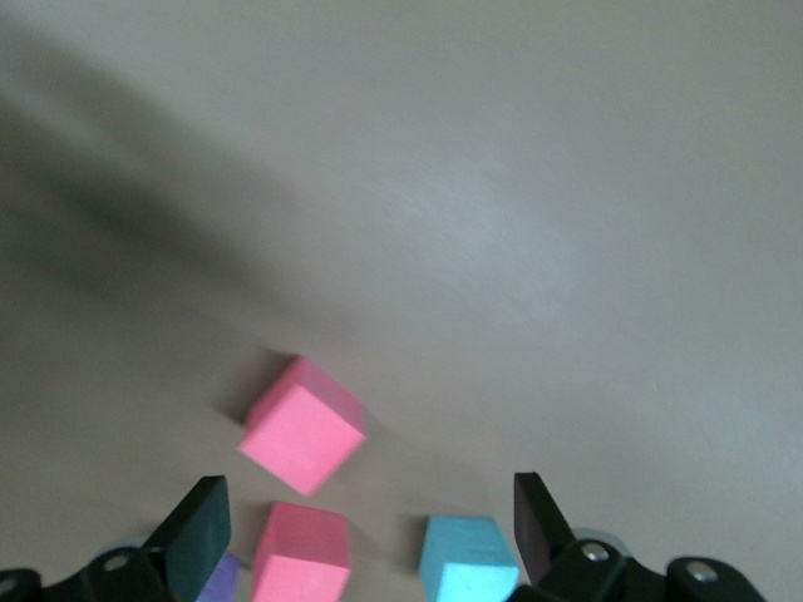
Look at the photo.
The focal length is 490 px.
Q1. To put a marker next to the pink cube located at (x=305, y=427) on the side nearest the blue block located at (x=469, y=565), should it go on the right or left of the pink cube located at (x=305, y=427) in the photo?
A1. Right.

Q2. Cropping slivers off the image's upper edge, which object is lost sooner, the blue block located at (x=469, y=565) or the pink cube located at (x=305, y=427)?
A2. The pink cube.

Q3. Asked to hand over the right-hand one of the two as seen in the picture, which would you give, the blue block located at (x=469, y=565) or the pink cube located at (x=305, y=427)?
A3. The blue block.

